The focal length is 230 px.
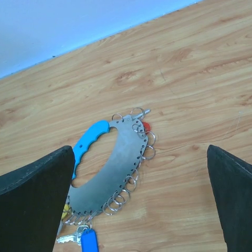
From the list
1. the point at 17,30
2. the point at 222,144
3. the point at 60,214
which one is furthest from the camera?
the point at 17,30

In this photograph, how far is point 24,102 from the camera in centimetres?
53.5

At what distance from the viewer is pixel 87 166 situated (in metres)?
0.372

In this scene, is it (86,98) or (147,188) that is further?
(86,98)

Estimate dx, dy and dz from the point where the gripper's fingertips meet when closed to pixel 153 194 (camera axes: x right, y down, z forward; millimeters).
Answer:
(33, 76, 155)

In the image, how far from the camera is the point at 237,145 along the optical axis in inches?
11.47

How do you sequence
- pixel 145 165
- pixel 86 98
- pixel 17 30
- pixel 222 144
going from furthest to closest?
pixel 17 30 → pixel 86 98 → pixel 145 165 → pixel 222 144

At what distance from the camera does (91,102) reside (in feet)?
1.462

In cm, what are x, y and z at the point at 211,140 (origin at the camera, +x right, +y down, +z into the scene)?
(12.0, 2.1, 30.9)

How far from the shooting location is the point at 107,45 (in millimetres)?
524

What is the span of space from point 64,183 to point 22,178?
0.140ft

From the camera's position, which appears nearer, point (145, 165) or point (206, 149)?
point (206, 149)

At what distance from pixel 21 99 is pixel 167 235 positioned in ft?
1.467

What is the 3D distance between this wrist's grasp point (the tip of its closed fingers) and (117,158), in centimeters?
20.3

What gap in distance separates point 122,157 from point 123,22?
351 mm

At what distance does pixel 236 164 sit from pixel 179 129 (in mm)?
239

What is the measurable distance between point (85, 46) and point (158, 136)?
0.333 metres

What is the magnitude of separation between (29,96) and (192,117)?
38.7cm

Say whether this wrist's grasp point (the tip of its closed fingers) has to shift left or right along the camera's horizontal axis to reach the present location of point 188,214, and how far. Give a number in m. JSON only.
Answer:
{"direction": "right", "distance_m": 0.073}

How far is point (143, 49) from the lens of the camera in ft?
1.526

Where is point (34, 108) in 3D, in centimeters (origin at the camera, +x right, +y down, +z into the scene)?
(-20.1, -3.9, 51.0)

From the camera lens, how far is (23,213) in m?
0.091

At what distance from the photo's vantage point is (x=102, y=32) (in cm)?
55.4

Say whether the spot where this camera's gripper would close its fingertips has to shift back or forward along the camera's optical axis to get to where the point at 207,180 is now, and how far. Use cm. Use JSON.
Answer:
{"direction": "forward", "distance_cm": 13.5}

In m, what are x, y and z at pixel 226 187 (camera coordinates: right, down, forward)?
(0.051, 0.032, 0.112)

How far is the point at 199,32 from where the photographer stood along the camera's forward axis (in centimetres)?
42.7

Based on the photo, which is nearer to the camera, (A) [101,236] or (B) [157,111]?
(A) [101,236]
